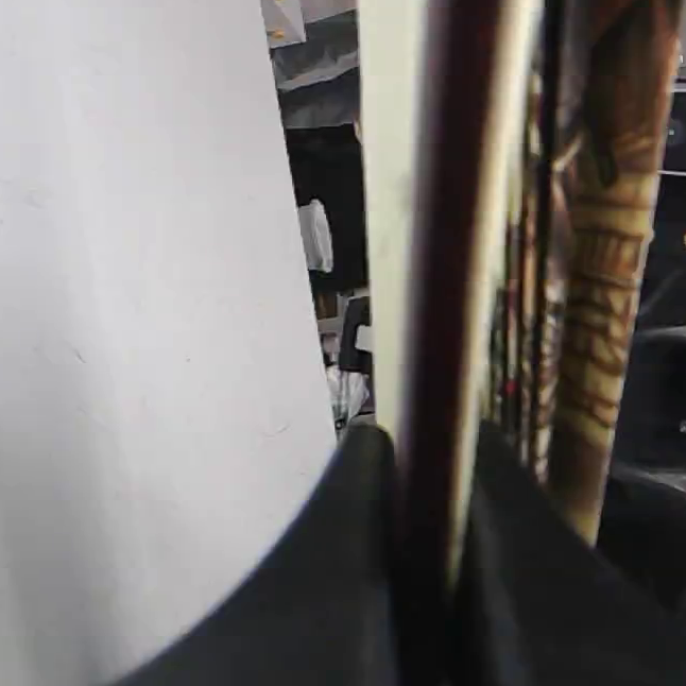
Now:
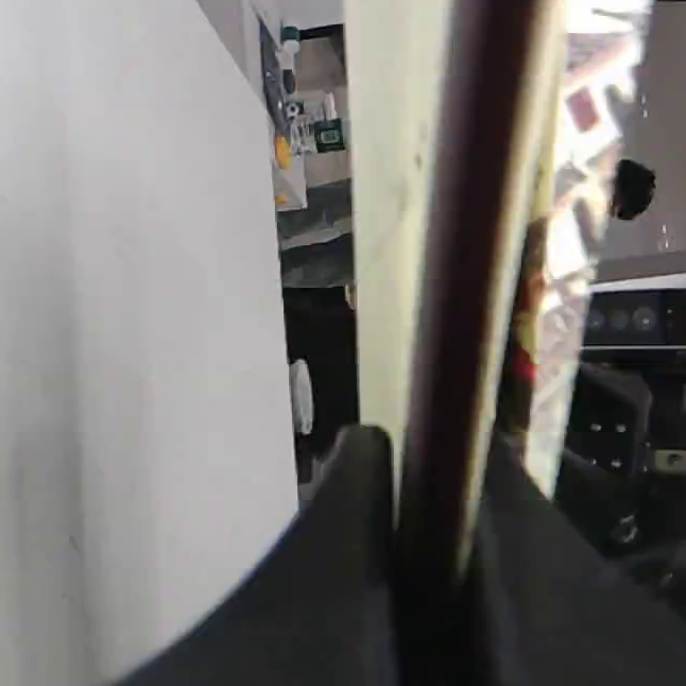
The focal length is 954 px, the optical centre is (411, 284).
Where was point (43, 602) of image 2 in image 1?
[52, 421]
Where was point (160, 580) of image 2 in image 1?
[178, 402]
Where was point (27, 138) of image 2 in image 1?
out of view
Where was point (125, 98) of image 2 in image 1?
out of view
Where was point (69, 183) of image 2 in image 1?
out of view
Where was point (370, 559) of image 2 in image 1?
on the gripper
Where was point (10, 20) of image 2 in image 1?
out of view
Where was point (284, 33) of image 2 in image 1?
out of view
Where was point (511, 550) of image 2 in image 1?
on the gripper
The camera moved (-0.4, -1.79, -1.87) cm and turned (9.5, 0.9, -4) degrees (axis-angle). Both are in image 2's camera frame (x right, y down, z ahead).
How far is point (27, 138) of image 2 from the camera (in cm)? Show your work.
Same point in image 1: out of view, so can't triangulate
Depth ≈ 32.9 cm
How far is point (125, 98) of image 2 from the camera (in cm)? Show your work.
Same point in image 1: out of view, so can't triangulate
Depth ≈ 44.6 cm
